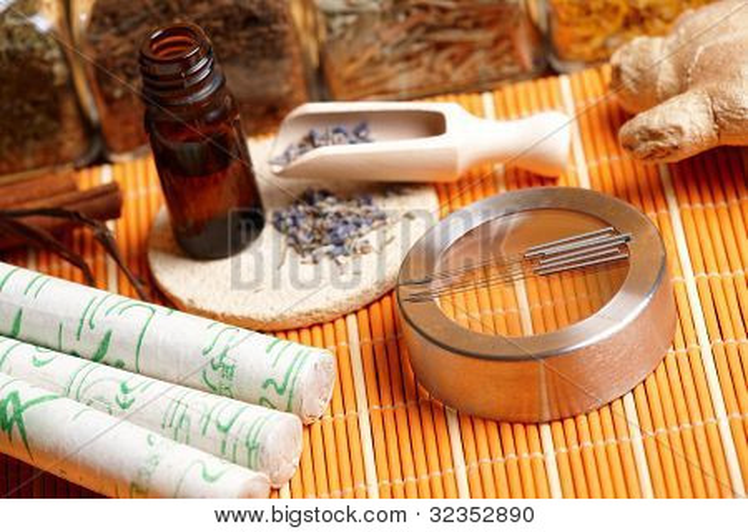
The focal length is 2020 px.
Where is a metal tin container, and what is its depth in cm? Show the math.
Pixel: (546, 354)
Opposite edges: (409, 351), (669, 288)
Size in pixels = sqrt((669 - 409)^2 + (351 - 288)^2) = 268 px
Physical size: about 7.2 cm
Depth = focal length * physical size / size in pixels = 2020 * 7.2 / 268 = 54.3 cm
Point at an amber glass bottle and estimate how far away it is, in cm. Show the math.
Pixel: (198, 145)
Opposite edges: (168, 27), (225, 256)
Size in pixels = sqrt((225 - 168)^2 + (256 - 27)^2) = 236 px
Physical size: about 6.9 cm
Depth = focal length * physical size / size in pixels = 2020 * 6.9 / 236 = 59.1 cm
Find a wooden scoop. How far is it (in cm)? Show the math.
Pixel: (419, 142)
Opposite edges: (273, 145), (569, 142)
Size in pixels = sqrt((569 - 273)^2 + (145 - 142)^2) = 296 px
Physical size: about 9.0 cm
Depth = focal length * physical size / size in pixels = 2020 * 9.0 / 296 = 61.4 cm
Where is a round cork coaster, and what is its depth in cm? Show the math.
Pixel: (281, 268)
Opposite edges: (162, 288), (434, 221)
Size in pixels = sqrt((434 - 162)^2 + (288 - 221)^2) = 280 px
Physical size: about 8.4 cm
Depth = focal length * physical size / size in pixels = 2020 * 8.4 / 280 = 60.6 cm
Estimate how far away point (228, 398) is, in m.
0.556
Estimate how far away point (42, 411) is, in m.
0.545
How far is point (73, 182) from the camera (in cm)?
64.3
